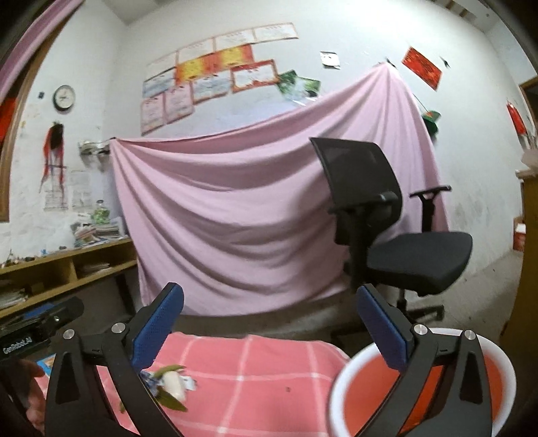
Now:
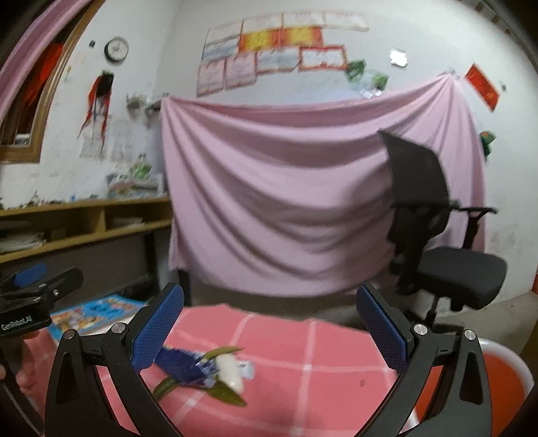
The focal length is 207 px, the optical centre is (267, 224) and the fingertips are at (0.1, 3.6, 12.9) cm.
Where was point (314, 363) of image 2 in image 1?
[247, 374]
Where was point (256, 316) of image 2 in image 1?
[200, 339]
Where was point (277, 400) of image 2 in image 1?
[212, 406]
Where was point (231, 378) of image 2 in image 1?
[175, 390]
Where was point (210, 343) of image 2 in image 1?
[159, 364]
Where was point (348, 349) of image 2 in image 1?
[279, 359]
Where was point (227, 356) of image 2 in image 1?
[172, 373]
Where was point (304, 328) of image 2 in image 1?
[240, 344]
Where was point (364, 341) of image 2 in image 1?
[294, 350]
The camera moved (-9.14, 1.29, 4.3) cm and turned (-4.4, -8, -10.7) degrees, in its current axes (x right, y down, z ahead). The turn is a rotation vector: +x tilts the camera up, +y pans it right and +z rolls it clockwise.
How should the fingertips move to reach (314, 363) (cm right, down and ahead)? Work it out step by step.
In image 1: (247, 374)
Lens distortion: too large to triangulate
Depth by eye ≈ 21.0 cm
Right of the camera ≈ 5.9 cm
Down from the camera ≈ 17.3 cm
Offset = (right, down, depth) − fingertips = (5.9, 17.3, 21.0) − (0.1, 3.6, 12.9) = (5.8, 13.7, 8.1) cm
Between the fingers? no
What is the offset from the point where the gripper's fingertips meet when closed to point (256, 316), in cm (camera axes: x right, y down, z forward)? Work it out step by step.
In image 1: (200, 339)
Lens distortion: too large to triangulate
Depth by eye ≈ 31.5 cm
Right of the camera ≈ -1.8 cm
Down from the camera ≈ 15.1 cm
Offset = (right, down, depth) − fingertips = (-1.8, 15.1, 31.5) − (0.1, 3.6, 12.9) = (-1.9, 11.5, 18.6) cm
Between the fingers? no
